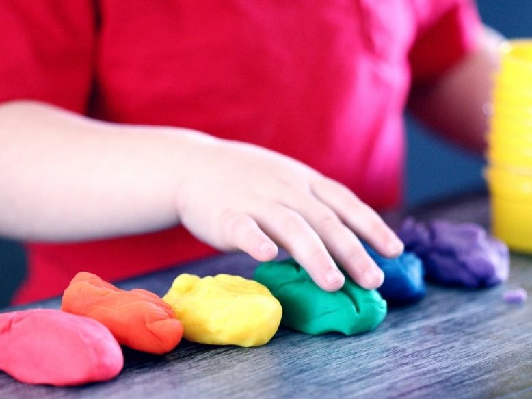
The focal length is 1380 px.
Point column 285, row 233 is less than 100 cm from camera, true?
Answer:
Yes.
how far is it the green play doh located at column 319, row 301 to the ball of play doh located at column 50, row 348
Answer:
12.9 cm.
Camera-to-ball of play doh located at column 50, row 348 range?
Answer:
58.7 cm.
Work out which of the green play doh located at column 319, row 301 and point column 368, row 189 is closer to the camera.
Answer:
The green play doh located at column 319, row 301.
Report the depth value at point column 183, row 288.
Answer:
65.2 cm.
